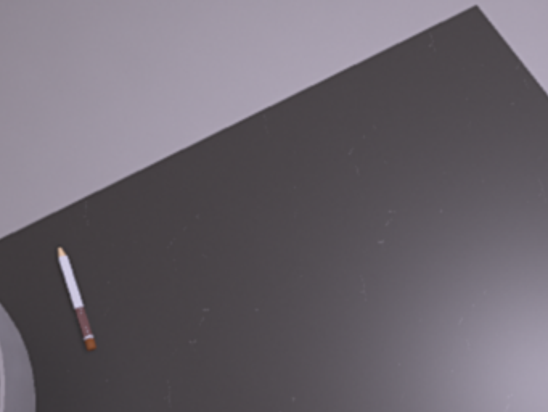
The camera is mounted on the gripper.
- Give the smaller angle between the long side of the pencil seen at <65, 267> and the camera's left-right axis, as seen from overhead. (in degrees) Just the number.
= 68
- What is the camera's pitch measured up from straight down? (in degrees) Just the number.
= 24
